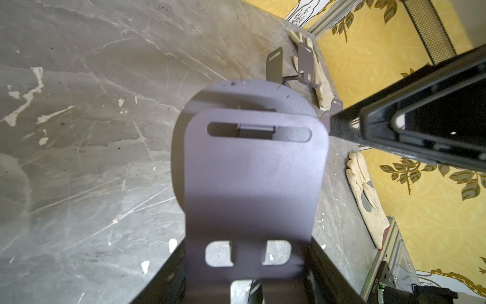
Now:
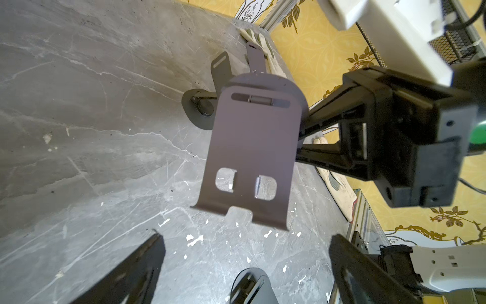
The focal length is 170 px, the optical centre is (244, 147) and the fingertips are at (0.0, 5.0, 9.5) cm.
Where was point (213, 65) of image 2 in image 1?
[268, 58]
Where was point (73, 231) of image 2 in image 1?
[129, 186]
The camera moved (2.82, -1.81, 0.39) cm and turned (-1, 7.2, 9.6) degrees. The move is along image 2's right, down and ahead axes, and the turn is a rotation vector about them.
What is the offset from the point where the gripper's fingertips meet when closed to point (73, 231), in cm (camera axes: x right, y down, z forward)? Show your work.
Match in image 1: (129, 186)
Lens distortion: small
With the camera's turn undone = (129, 186) rotated by (1, -7.2, -9.6) degrees = (105, 209)
Parallax in x = 105 - 73 = 32 px
Pixels from centre = 105 - 244 = -139 px
Depth = (focal length * move right - pixels from centre * move ahead) / parallax = (170 * 2.82 - (-139) * 0.39) / 32 = (479.4 - (-54.21)) / 32 = 533.61 / 32 = 16.7 cm
Right of the camera: about -16.9 cm
Down from the camera: about 7.8 cm
From the fingertips = (right, down, depth) - fingertips = (-16.9, 7.8, 16.7) - (0.0, 5.0, 9.5) = (-16.9, 2.8, 7.2) cm
Between the fingers? no
